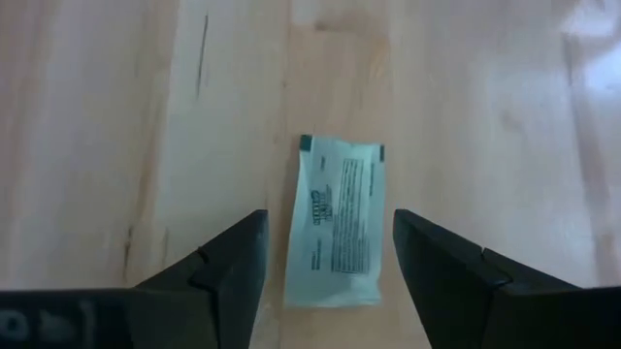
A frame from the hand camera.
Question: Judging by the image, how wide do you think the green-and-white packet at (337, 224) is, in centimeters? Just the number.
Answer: 3.5

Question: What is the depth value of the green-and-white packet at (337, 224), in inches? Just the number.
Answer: 4.6

